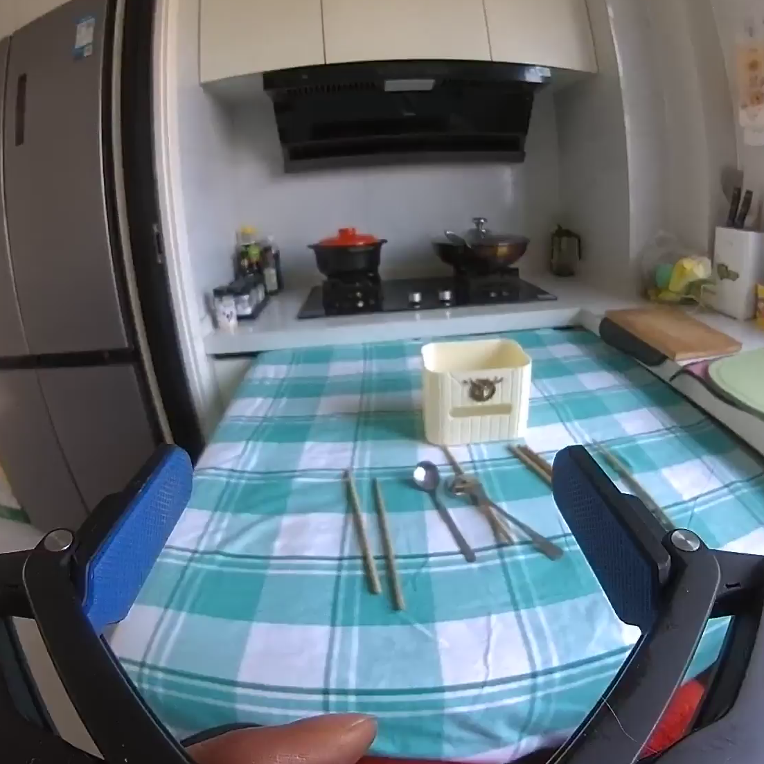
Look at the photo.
Splitting the image down the middle, would the right piece hold less or more of the teal-and-white checked cloth at (253,619) than the left piece?
Less
Which way should the camera pan to bring the fridge at (25,147) to the middle of the frame: right or left?
Left
